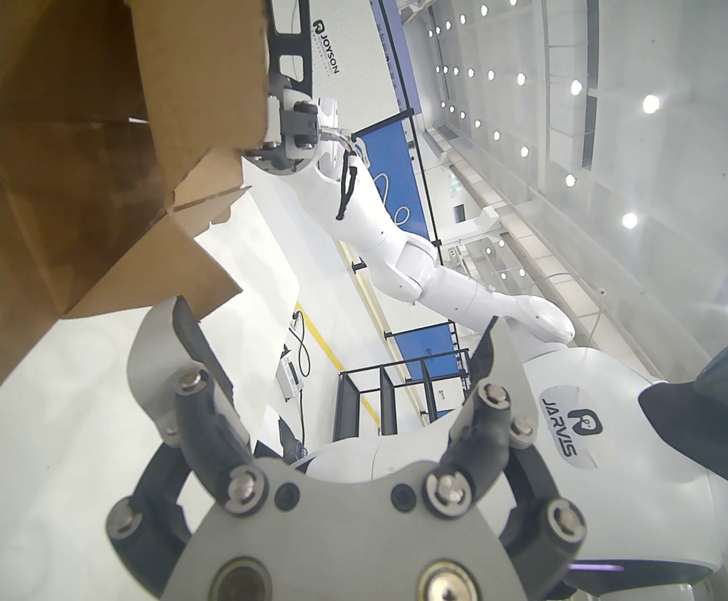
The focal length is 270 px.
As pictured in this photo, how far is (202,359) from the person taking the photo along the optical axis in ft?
0.285

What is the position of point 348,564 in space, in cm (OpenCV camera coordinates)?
(0.0, 4.8, 4.8)

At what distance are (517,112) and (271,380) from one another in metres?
6.251

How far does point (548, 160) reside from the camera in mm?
4343

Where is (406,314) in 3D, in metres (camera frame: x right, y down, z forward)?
(0.845, 0.134, 3.939)

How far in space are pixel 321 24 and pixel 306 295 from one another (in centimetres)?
214.7

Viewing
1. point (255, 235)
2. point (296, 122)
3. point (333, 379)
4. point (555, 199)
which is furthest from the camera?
point (555, 199)

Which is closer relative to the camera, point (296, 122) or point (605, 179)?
point (296, 122)

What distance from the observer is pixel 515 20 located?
3826 millimetres

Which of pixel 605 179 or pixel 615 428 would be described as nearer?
pixel 615 428

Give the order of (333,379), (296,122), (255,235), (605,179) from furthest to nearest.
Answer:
(605,179) → (333,379) → (255,235) → (296,122)

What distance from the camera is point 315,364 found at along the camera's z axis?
203.1 centimetres

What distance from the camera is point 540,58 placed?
372.7 cm

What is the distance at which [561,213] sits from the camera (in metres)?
4.387

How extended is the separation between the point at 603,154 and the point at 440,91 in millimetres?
4095

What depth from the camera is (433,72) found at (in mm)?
5817

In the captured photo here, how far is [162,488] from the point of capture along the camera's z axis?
67mm

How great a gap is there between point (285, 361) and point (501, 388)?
1.611 metres

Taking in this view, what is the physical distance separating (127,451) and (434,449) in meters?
0.412

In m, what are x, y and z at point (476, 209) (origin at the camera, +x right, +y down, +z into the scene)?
(2.824, -2.107, 5.898)

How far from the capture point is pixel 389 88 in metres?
2.249

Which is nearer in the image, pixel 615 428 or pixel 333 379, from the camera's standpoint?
pixel 615 428

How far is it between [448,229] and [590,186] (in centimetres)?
250.8
